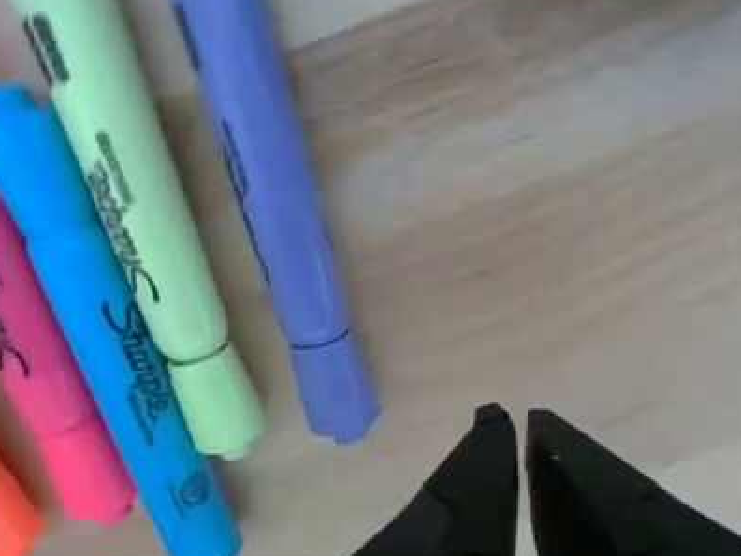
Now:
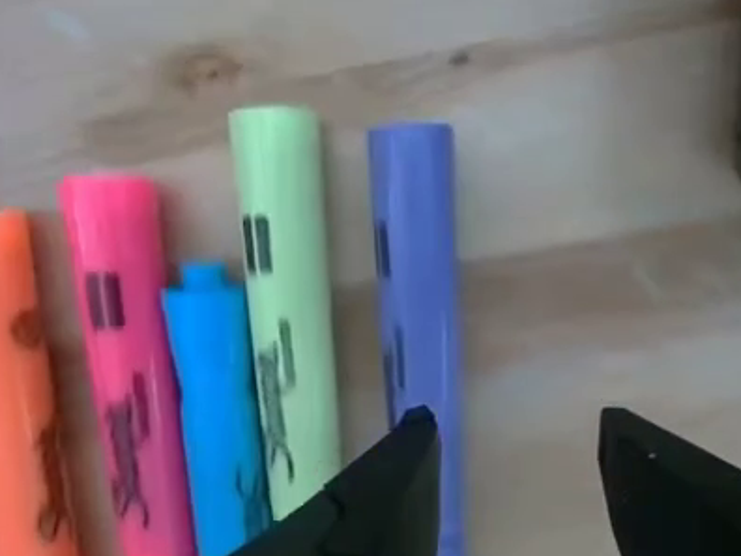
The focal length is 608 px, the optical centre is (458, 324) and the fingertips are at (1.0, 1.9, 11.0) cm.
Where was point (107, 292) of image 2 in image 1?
out of view
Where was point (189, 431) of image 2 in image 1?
[43, 274]
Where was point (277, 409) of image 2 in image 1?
[122, 229]
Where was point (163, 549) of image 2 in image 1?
[55, 395]
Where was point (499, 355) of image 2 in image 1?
[348, 147]
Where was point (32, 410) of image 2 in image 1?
out of view
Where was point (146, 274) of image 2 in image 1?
out of view
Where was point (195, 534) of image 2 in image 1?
[84, 377]
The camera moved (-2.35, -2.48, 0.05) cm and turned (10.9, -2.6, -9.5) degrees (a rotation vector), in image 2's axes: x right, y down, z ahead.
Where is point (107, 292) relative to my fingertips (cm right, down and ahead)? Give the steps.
In image 1: out of view, so can't triangulate
Estimated depth ≈ 13.1 cm
Right of the camera = (x - centre x) * depth / focal length = (107 - 458) * 13.1 / 608 = -7.6 cm
Down from the camera = (y - centre y) * depth / focal length = (292 - 324) * 13.1 / 608 = -0.7 cm
From the fingertips = (right, down, depth) - fingertips = (-7.6, -0.7, 13.1) - (1.0, 1.9, 11.0) = (-8.6, -2.6, 2.1) cm
If I closed now, would that point be between the fingertips? no
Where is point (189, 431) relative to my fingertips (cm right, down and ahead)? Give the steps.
In image 1: (43, 274)
Lens distortion: small
Corrected for the turn = (43, 274) rotated by (-10.9, 2.6, 9.5) degrees = (89, 326)
Shift in y = 326 - 431 = -105 px
Pixels from centre = 326 - 324 = 2 px
Depth = (focal length * move down - pixels from centre * move ahead) / shift = (608 * (-2.48) - 2 * 0.05) / (-105) = (-1507.84 - 0.1) / (-105) = -1507.94 / (-105) = 14.4 cm
Right of the camera = (x - centre x) * depth / focal length = (189 - 458) * 14.4 / 608 = -6.4 cm
Down from the camera = (y - centre y) * depth / focal length = (431 - 324) * 14.4 / 608 = 2.5 cm
From the fingertips = (right, down, depth) - fingertips = (-6.4, 2.5, 14.4) - (1.0, 1.9, 11.0) = (-7.4, 0.6, 3.4) cm
If I closed now, would that point be between the fingertips? no
